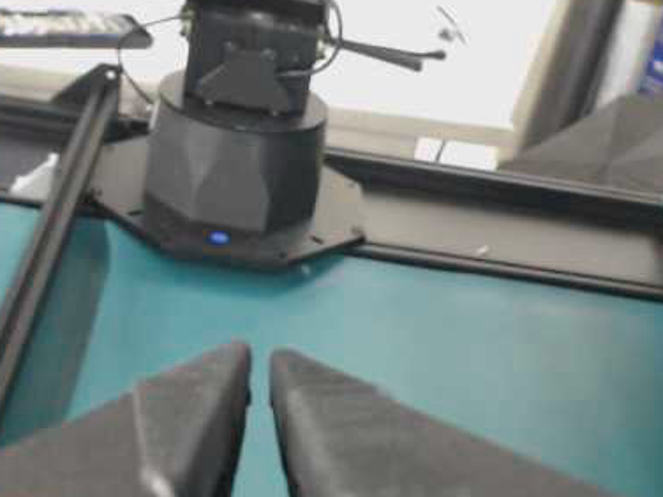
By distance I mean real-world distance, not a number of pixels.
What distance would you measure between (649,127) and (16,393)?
0.916m

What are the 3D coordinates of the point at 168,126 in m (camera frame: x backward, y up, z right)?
(-0.724, 0.077, -0.103)

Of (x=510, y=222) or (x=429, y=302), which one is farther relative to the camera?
(x=510, y=222)

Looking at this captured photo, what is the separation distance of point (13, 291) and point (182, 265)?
5.93 inches

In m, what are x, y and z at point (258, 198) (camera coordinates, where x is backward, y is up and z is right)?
(-0.730, 0.032, -0.046)

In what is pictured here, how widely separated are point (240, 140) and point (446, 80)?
536 millimetres

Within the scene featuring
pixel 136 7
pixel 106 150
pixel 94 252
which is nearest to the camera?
pixel 94 252

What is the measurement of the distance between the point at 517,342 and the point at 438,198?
0.194 m

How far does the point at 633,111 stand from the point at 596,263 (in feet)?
1.732

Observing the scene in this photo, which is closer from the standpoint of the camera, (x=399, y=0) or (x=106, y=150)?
(x=106, y=150)

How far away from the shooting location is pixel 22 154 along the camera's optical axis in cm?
83.0

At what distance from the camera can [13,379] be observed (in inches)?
22.17

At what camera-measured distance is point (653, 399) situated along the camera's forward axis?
0.724 meters

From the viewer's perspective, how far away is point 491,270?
817 millimetres

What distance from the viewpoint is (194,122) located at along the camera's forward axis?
0.705 meters

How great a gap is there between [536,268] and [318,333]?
202mm

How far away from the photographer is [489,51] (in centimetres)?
131.2

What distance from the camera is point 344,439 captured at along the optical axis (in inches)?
3.96

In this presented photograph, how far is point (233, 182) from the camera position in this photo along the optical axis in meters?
0.723

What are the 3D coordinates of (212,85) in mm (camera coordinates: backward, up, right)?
(-688, 97, -71)

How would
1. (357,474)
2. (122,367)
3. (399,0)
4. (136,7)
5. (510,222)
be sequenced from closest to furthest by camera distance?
(357,474) → (122,367) → (510,222) → (136,7) → (399,0)

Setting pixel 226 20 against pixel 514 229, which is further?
pixel 514 229

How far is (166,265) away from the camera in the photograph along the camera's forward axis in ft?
2.430
